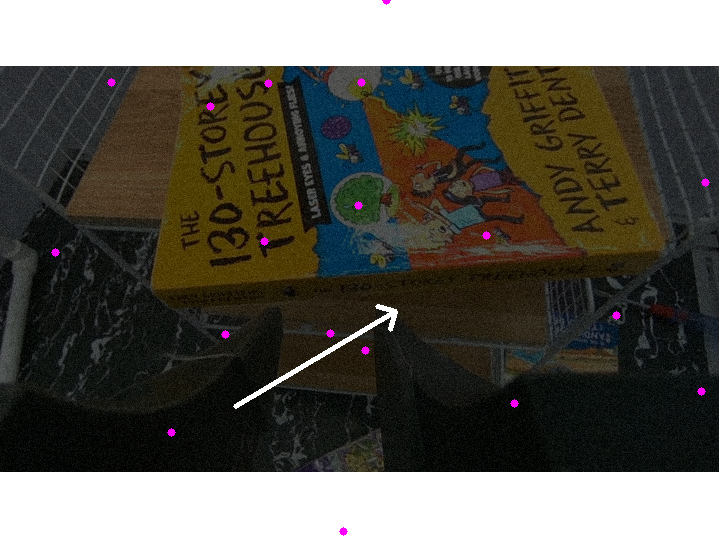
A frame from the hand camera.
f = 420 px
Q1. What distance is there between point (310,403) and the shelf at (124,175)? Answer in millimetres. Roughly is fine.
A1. 422 millimeters.

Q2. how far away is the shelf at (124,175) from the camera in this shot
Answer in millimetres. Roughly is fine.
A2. 220 millimeters.

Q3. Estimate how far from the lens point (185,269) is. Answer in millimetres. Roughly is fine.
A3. 165 millimeters.

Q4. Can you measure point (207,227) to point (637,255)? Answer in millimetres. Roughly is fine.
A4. 169 millimeters.

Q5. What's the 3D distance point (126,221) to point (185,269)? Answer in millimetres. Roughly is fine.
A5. 71 millimeters.

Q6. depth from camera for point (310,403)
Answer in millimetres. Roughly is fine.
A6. 567 millimeters.

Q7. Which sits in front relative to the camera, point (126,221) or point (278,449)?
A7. Point (126,221).

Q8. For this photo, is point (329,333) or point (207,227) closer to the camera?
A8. Point (207,227).

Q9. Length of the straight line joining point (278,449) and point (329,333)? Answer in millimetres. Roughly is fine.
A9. 274 millimeters.

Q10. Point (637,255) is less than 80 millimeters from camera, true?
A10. No.

